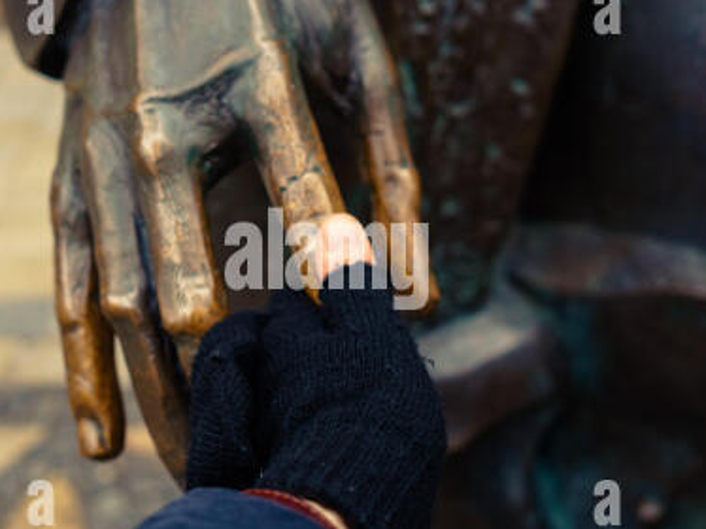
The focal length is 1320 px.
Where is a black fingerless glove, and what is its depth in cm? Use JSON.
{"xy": [321, 410], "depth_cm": 48.4}
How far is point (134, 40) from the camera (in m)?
0.565
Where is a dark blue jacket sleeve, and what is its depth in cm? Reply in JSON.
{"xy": [229, 522], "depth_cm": 44.4}
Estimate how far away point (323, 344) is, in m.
0.497
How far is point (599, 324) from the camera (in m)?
0.724
